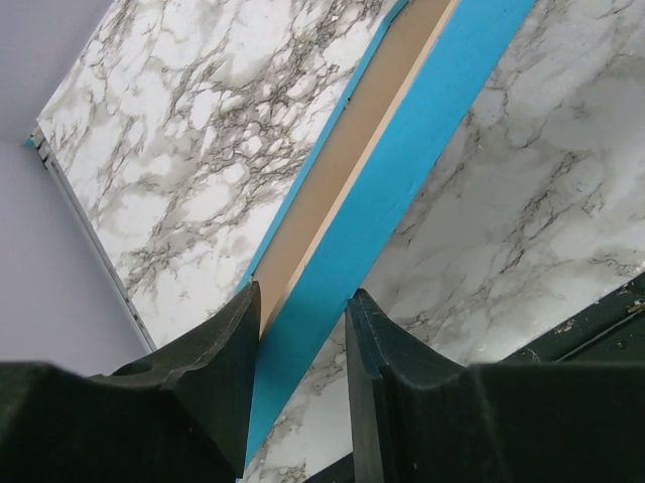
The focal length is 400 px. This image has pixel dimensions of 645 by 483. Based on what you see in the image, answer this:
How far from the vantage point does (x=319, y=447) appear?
450 mm

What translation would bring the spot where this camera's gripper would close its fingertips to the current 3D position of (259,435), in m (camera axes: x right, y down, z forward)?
(-0.019, 0.053, 0.000)

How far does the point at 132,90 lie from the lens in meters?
0.574

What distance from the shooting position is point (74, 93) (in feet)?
2.056

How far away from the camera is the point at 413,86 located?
114mm

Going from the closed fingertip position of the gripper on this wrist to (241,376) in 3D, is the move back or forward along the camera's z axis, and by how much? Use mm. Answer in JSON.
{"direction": "back", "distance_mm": 41}

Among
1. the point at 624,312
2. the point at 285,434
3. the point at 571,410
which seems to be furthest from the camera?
the point at 285,434

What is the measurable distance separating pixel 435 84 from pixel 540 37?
334 millimetres

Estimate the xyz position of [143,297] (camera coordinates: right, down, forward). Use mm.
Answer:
(-259, 73, 561)

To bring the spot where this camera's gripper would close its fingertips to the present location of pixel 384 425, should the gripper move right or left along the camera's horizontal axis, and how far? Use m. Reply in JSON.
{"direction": "right", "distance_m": 0.017}

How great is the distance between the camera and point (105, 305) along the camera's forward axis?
60.5 cm

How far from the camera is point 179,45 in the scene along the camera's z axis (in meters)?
0.538

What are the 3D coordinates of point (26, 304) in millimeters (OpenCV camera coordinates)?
(-394, 77, 515)

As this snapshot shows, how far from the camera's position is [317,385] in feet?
1.482

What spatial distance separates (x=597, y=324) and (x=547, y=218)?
0.336 ft

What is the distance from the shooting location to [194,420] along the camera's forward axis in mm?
69

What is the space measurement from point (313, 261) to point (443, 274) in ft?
0.972

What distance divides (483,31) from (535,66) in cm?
31.3

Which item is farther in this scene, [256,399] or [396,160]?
[256,399]

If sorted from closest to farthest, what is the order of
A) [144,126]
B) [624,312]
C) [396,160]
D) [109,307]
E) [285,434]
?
[396,160], [624,312], [285,434], [144,126], [109,307]

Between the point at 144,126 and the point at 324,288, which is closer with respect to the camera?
the point at 324,288

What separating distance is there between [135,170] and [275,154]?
235mm

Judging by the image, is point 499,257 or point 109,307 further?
point 109,307

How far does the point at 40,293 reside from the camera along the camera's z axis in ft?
1.771

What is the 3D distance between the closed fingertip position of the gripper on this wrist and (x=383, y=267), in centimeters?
28.1

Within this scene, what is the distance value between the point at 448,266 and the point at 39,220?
622 millimetres

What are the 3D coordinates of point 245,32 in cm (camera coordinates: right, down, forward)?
(-10.1, -27.1, 49.5)
